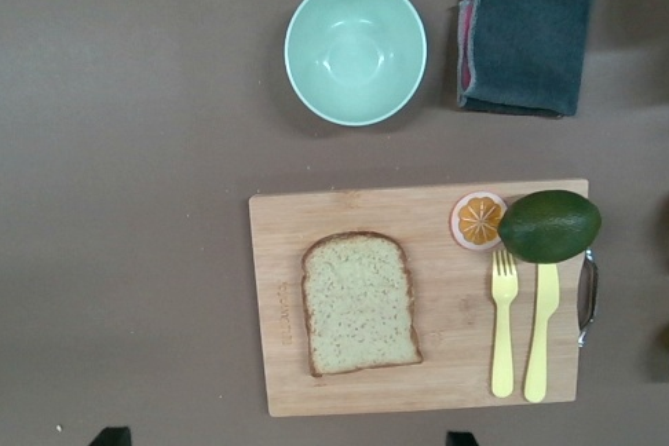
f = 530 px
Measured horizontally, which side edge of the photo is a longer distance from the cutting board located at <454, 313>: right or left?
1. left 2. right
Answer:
1
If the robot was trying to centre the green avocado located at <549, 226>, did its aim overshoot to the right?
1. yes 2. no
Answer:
2
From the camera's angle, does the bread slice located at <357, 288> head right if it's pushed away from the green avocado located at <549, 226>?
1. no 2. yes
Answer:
1
